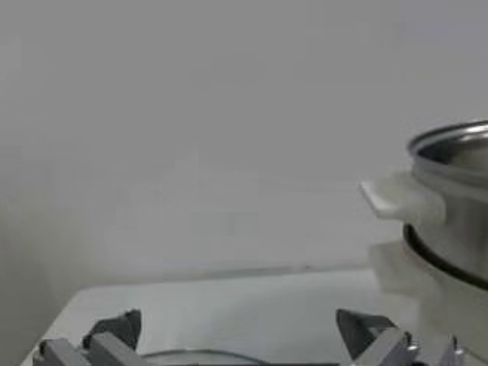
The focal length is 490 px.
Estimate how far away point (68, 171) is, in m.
0.696
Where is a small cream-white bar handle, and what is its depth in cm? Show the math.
Location: (404, 200)
Edge pixels: (365, 198), (442, 198)
Apparent size = 442 − 365 = 77 px
Real size ≈ 5.2 cm
Distance = focal length × real size / apparent size = 490 × 5.2 / 77 = 33.1 cm
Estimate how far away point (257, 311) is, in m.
0.604
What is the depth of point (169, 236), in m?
0.713
